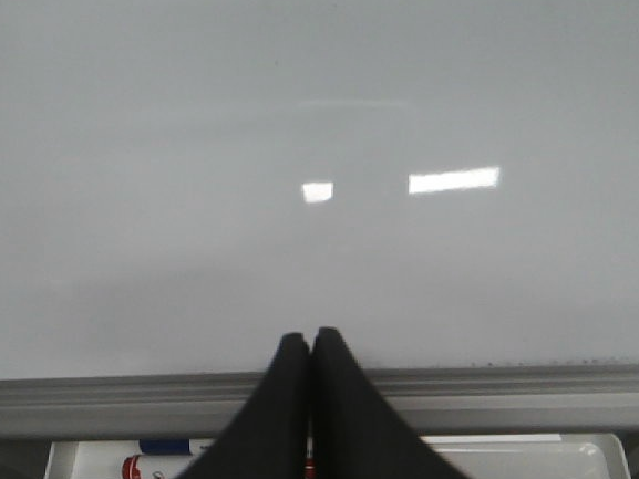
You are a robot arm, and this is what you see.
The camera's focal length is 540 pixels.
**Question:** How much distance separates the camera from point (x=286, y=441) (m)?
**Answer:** It's 0.074 meters away.

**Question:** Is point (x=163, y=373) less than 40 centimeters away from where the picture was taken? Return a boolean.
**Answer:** True

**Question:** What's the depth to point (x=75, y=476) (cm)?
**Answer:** It's 30.7 centimeters away.

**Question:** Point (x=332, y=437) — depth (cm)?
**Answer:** About 7.8 centimeters from the camera.

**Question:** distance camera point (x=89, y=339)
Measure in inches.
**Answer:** Maybe 8.7 inches.

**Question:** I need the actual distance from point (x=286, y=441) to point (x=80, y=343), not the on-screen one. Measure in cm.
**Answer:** I'd say 17.4 centimeters.

